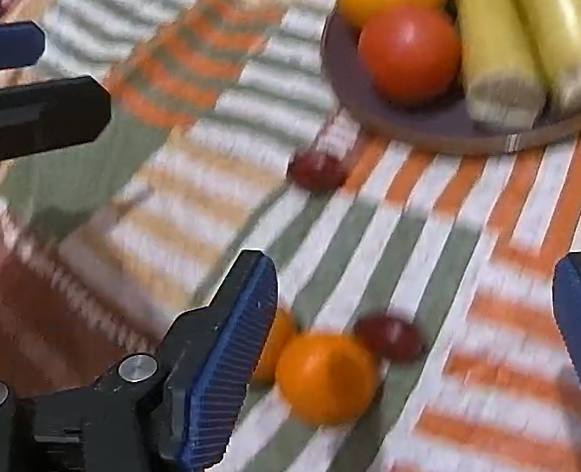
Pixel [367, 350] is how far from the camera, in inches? 7 in
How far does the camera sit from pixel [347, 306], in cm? 21 cm
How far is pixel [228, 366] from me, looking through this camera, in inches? 4 in
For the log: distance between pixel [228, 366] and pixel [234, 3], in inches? 13 in
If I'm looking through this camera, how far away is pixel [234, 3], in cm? 36 cm
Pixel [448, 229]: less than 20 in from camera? Yes
